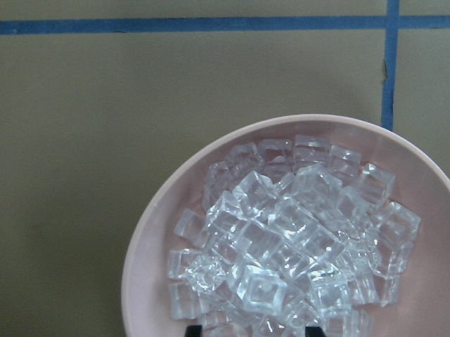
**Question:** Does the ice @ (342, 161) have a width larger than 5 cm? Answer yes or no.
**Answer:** No.

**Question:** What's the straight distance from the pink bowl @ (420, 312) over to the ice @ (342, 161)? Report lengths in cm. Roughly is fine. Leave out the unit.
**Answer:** 12

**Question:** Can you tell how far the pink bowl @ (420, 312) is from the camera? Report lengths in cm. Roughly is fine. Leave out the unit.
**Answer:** 23

